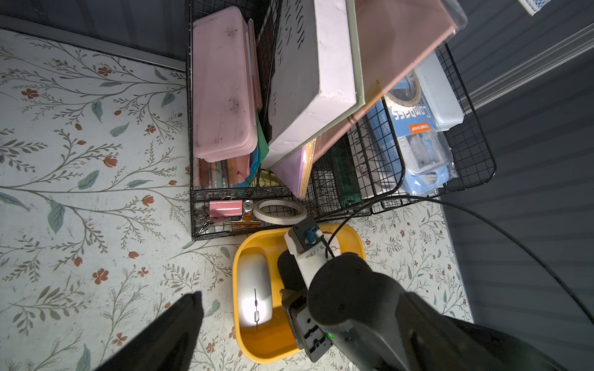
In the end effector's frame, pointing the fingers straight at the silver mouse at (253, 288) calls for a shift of 6.5 cm to the left and 19.1 cm down.
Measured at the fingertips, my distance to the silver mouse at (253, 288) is 25.6 cm.
